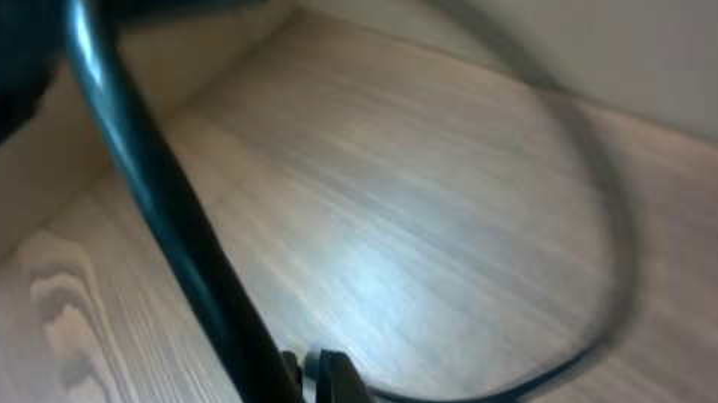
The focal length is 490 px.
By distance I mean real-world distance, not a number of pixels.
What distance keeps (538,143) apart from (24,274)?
0.734 meters

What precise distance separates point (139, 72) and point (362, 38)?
0.364m

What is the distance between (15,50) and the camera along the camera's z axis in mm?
80

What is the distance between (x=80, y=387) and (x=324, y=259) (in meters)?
0.323

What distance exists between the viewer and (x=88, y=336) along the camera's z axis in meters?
0.583

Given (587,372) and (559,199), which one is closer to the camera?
(587,372)

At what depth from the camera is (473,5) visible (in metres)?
0.585

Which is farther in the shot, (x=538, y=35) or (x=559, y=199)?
(x=538, y=35)

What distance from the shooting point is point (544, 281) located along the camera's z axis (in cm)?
46.0

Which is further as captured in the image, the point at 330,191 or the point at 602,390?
the point at 330,191

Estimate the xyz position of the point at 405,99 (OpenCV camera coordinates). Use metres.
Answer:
(0.061, -0.136, 0.659)

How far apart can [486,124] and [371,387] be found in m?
0.329

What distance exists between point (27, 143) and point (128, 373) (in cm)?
39.9

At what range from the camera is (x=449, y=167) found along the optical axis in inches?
22.41

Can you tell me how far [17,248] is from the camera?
73.8 centimetres

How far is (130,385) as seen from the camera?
1.717 ft

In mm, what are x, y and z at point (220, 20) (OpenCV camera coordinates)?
(-236, -309, 808)

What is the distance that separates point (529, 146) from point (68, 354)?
601 millimetres

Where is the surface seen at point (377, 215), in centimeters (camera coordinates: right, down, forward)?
(1.9, 1.6, 56.1)

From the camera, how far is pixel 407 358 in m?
0.454

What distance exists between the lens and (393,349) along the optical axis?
46.2 cm

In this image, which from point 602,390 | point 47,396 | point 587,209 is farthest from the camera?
point 47,396

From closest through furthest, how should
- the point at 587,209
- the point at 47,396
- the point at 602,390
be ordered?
the point at 602,390 → the point at 587,209 → the point at 47,396
